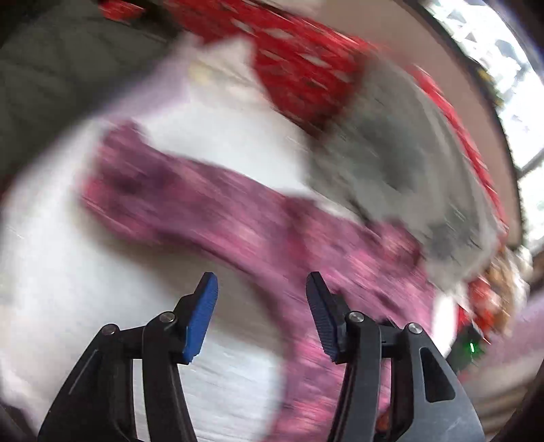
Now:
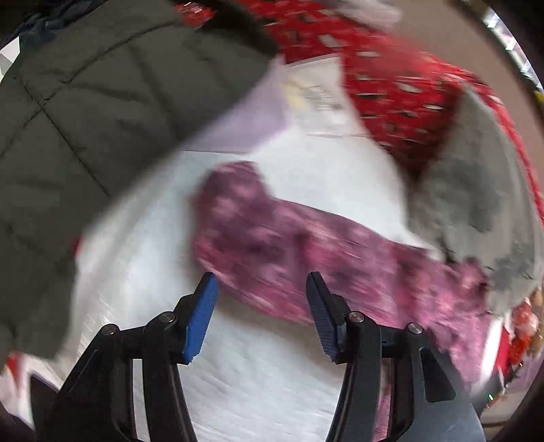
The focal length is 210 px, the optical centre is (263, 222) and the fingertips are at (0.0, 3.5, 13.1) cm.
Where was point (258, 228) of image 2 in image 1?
[131, 171]
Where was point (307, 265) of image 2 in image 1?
[169, 200]
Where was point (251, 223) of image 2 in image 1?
[127, 168]
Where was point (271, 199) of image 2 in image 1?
[147, 148]
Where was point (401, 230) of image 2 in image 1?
[297, 186]
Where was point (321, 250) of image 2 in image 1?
[184, 188]
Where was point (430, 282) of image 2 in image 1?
[333, 236]
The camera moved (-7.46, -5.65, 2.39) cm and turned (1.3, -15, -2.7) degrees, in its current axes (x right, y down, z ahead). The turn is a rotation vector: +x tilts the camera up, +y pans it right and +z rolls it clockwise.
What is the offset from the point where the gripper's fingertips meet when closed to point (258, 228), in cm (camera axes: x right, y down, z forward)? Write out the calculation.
In image 1: (131, 171)
Lens distortion: too large to triangulate
Estimated depth ≈ 16.8 cm
Right of the camera = (x − centre x) × depth / focal length = (258 − 263) × 16.8 / 210 = -0.4 cm
Down from the camera = (y − centre y) × depth / focal length = (228 − 222) × 16.8 / 210 = 0.5 cm
From the fingertips = (right, down, depth) − fingertips = (-0.4, 0.5, 16.8) − (0.0, 3.5, 13.1) = (-0.4, -3.0, 3.7) cm
If I closed now, would that point be between the fingertips? no
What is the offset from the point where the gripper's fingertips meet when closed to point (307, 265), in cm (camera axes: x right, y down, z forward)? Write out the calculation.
In image 1: (169, 200)
Lens distortion: too large to triangulate
Estimated depth ≈ 17.3 cm
Right of the camera ≈ 3.8 cm
Down from the camera ≈ 3.6 cm
From the fingertips = (right, down, depth) − fingertips = (3.8, 3.6, 17.3) − (0.0, 3.5, 13.1) = (3.8, 0.1, 4.2) cm
If I closed now, would that point be between the fingertips? no
